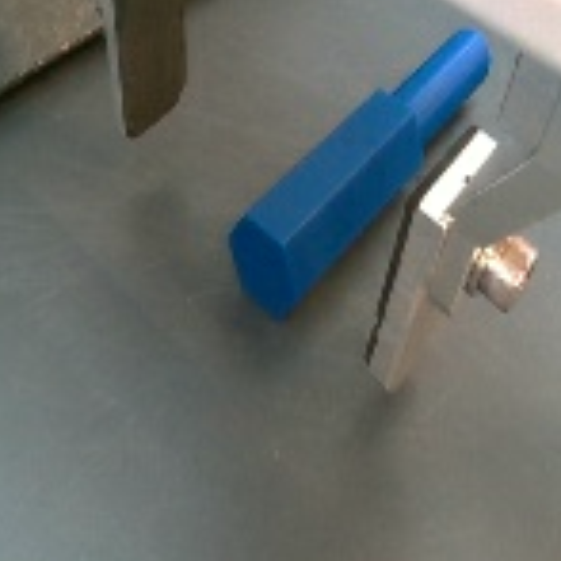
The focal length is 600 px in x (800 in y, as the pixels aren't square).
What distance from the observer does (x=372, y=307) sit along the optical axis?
0.155 metres

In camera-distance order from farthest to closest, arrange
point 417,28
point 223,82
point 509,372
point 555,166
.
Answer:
point 417,28 → point 223,82 → point 509,372 → point 555,166

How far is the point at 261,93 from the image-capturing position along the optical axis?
0.199 m

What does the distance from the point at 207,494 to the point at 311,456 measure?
0.024 meters

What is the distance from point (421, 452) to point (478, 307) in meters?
0.039

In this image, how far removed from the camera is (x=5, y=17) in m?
0.180

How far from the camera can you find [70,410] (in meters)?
0.131

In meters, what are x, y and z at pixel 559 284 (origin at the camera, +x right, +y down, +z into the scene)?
(0.073, 0.001, 0.165)

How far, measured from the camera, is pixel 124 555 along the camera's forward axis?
4.53 inches

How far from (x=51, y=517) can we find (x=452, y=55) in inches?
5.86

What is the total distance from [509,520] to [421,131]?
8.3cm

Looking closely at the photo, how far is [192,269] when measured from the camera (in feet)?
0.515

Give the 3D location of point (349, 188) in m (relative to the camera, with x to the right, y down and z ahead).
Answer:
(0.016, -0.017, 0.150)

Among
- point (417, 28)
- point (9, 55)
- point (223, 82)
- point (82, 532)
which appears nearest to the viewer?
point (82, 532)

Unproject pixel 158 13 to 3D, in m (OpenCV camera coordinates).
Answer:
(-0.032, -0.053, 0.159)

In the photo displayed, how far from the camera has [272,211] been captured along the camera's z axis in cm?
14.1

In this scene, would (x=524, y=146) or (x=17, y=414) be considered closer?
(x=524, y=146)

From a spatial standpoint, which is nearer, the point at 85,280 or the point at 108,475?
the point at 108,475

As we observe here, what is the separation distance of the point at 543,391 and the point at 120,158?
4.87 inches

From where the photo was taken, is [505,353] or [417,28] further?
[417,28]

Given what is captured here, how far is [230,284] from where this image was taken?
0.155 meters

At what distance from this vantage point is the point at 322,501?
0.126 metres
